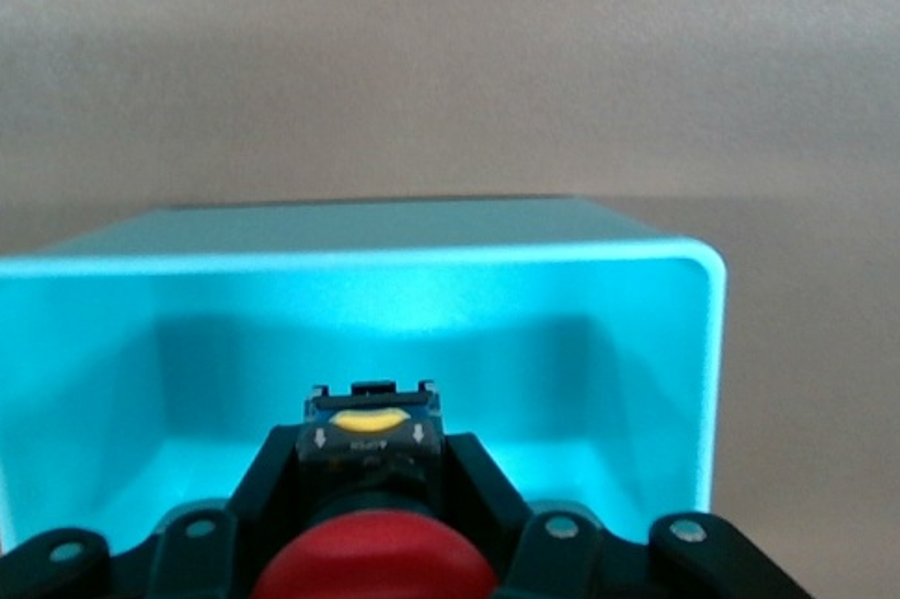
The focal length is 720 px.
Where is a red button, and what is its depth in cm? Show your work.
Location: (370, 583)
Edge pixels: (266, 570), (491, 570)
Size in the image = 491 - 266 = 225 px
Real size: about 3.3 cm
Distance = focal length * real size / size in the image = 720 * 3.3 / 225 = 10.6 cm
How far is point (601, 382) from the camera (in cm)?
20.4
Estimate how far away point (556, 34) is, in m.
0.195
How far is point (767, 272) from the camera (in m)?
0.211
